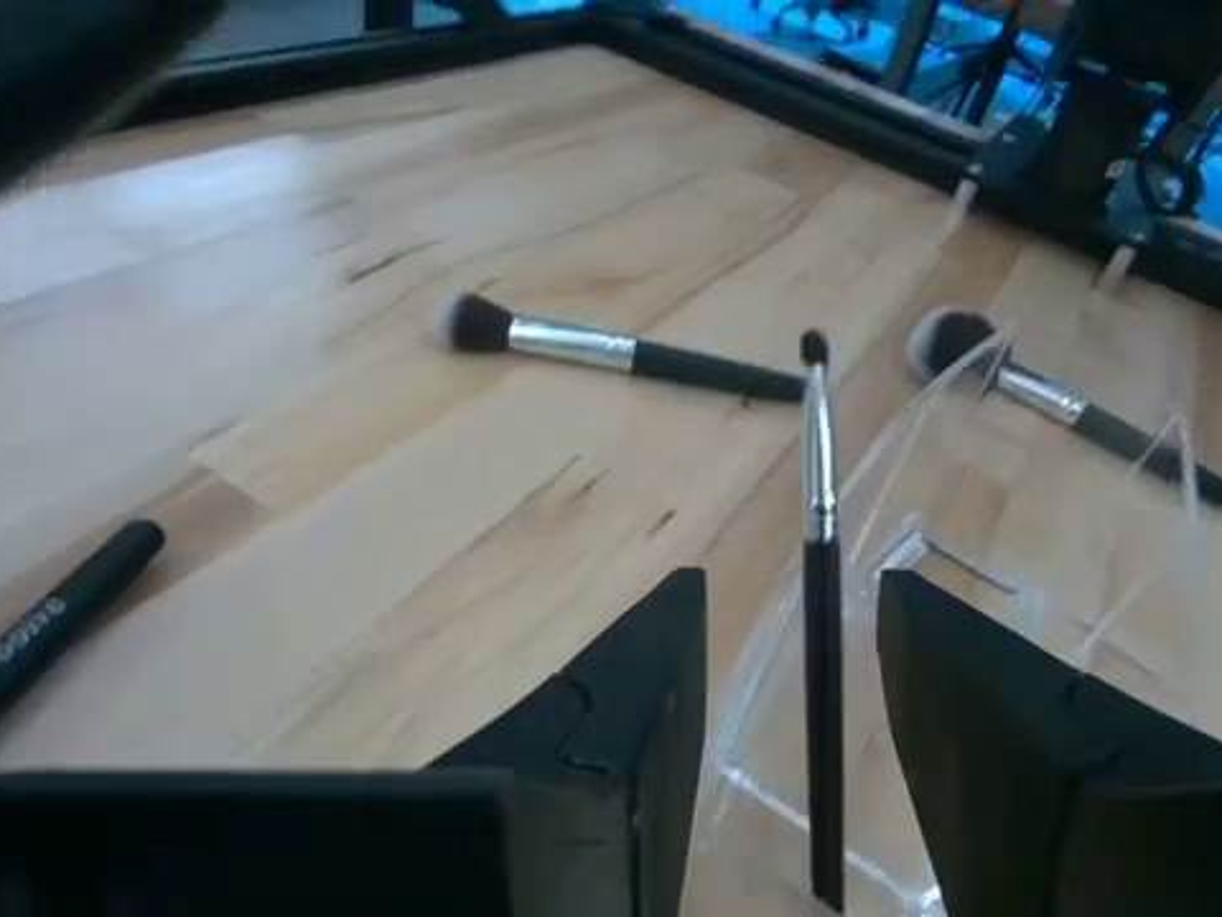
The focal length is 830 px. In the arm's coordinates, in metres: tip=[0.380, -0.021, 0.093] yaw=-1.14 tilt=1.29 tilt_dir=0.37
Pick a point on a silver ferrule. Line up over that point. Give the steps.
Silver ferrule: at (546, 340)
Spot straight below the gripper: below the image
Offset right in the image ~ -0.062 m
Offset up in the image ~ 0.202 m
Image right, in the arm's axes = (cos(yaw), sin(yaw)) = (cos(-1.14), sin(-1.14)) = (0.418, -0.909)
Image up, in the arm's axes = (-sin(yaw), cos(yaw)) = (0.909, 0.418)
Move = offset right * image right + offset up * image up = -0.062 * (0.418, -0.909) + 0.202 * (0.909, 0.418) = (0.158, 0.141) m
New position = tip + move = (0.380, -0.021) + (0.158, 0.141) = (0.538, 0.120) m
Length of the move = sqrt(0.158**2 + 0.141**2) = 0.212 m
Already lined up (within 0.02 m)? 0.212 >= 0.02, so no
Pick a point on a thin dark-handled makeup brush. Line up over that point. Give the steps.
Thin dark-handled makeup brush: at (482, 329)
Spot straight below the gripper: below the image
Offset right in the image ~ -0.084 m
Offset up in the image ~ 0.197 m
Image right, in the arm's axes = (cos(yaw), sin(yaw)) = (cos(-1.14), sin(-1.14)) = (0.418, -0.909)
Image up, in the arm's axes = (-sin(yaw), cos(yaw)) = (0.909, 0.418)
Move = offset right * image right + offset up * image up = -0.084 * (0.418, -0.909) + 0.197 * (0.909, 0.418) = (0.144, 0.159) m
New position = tip + move = (0.380, -0.021) + (0.144, 0.159) = (0.524, 0.138) m
Length of the move = sqrt(0.144**2 + 0.159**2) = 0.215 m
Already lined up (within 0.02 m)? 0.215 >= 0.02, so no
